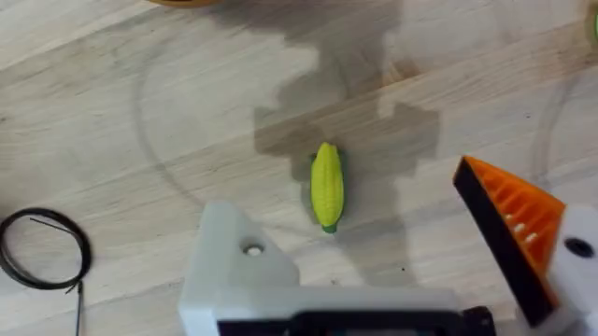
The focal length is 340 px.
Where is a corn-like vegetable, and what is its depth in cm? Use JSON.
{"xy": [326, 183], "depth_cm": 33.7}
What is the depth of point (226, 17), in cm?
33.3
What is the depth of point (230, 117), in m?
0.352
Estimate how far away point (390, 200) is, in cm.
36.5
